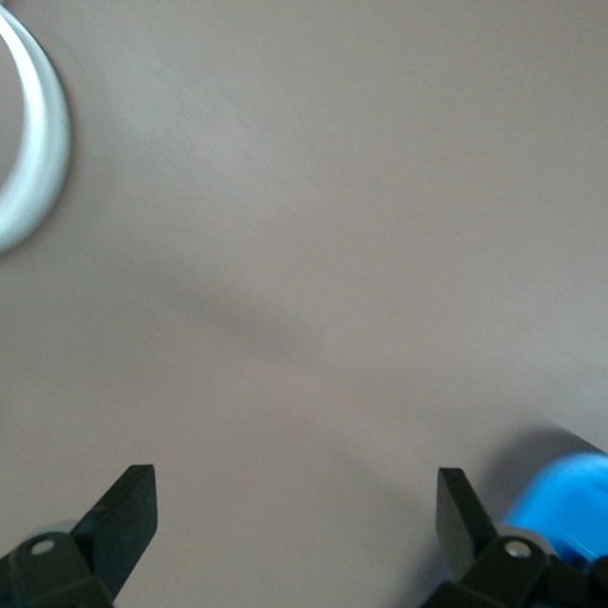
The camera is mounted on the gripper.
Is the white curved plastic strip at (20,205) positioned to the left or right of the gripper in this frame? Left, as far as I can tell.
If the hand keeps moving straight where it points, how far until the fingertips are level with the white curved plastic strip at (20,205)? About 13.6 cm, forward only.
